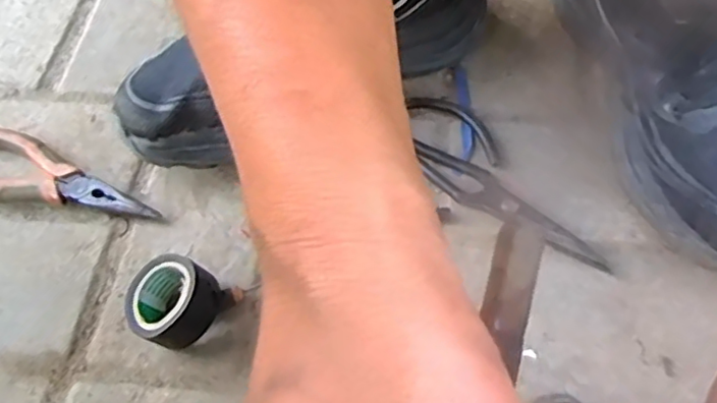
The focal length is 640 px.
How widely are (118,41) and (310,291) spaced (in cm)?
43.5

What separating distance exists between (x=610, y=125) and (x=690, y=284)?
0.11 m

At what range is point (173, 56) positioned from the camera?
1.345ft

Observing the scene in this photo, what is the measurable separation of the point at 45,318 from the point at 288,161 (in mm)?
303

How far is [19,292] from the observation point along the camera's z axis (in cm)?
39.0

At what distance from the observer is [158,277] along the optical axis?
36.2cm

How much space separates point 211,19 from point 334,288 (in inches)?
2.83

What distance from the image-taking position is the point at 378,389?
0.412ft

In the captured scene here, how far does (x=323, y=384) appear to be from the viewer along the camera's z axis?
0.422 feet

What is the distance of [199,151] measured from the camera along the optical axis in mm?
401

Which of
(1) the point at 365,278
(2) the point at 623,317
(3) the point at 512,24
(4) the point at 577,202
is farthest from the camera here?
(3) the point at 512,24

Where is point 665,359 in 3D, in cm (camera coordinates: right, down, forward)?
(16.4, 8.4, 33.9)

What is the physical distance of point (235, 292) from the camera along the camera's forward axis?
14.62 inches

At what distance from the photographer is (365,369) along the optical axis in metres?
0.13

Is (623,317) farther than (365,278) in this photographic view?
Yes

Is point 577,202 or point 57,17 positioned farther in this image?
point 57,17

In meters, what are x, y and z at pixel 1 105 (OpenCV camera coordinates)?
(-0.268, -0.072, 0.479)

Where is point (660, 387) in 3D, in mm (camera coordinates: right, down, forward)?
(158, 97, 333)

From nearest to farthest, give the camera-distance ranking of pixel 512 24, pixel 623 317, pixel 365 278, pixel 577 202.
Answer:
1. pixel 365 278
2. pixel 623 317
3. pixel 577 202
4. pixel 512 24

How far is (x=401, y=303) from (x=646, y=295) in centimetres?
28.1

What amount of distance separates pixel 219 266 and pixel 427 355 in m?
0.28

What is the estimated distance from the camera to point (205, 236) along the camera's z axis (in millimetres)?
403

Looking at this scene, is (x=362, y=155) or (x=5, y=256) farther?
(x=5, y=256)
